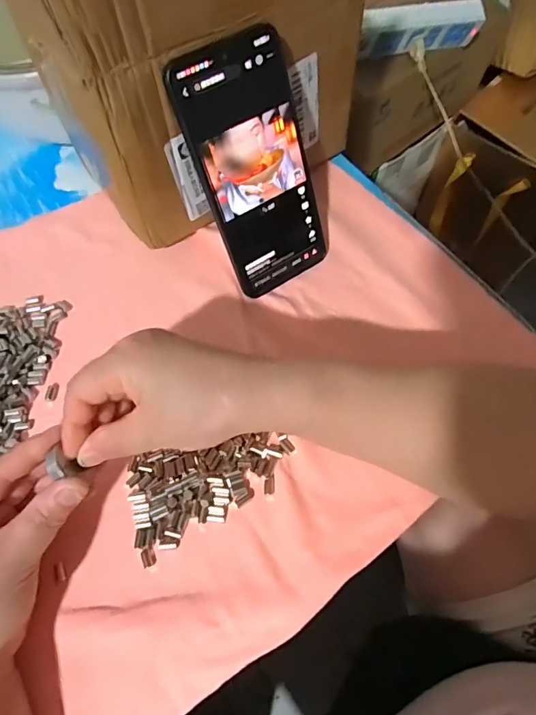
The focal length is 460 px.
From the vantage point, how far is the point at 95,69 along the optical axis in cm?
24.0

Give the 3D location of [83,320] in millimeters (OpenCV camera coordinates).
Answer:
(-146, -30, 362)

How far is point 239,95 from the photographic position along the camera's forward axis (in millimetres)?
281

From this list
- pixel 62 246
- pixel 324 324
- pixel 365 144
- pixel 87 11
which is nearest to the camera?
pixel 87 11

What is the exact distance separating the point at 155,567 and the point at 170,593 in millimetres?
17

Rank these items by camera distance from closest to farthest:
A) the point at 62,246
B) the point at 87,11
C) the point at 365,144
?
1. the point at 87,11
2. the point at 62,246
3. the point at 365,144

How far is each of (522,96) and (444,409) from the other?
2.487 feet

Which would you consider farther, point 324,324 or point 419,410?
point 324,324

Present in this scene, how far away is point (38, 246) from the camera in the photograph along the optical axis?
397 mm

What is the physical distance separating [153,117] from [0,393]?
0.709ft

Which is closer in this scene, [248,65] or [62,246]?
[248,65]

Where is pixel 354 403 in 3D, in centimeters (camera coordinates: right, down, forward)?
(4.5, 2.4, 23.6)

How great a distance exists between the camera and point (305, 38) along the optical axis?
30.5 centimetres

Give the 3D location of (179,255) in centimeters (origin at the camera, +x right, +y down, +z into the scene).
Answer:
(-7.4, -8.6, 38.3)

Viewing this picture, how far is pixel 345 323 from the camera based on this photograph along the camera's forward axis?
1.124 ft

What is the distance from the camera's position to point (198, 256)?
38.0 centimetres

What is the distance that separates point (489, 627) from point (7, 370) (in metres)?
0.430

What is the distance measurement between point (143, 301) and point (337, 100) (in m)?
0.225

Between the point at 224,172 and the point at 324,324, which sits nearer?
the point at 224,172

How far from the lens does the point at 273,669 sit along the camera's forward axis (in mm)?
697

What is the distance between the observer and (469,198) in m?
0.796

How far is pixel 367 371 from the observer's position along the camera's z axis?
0.241 metres

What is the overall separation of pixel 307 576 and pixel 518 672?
0.194 m
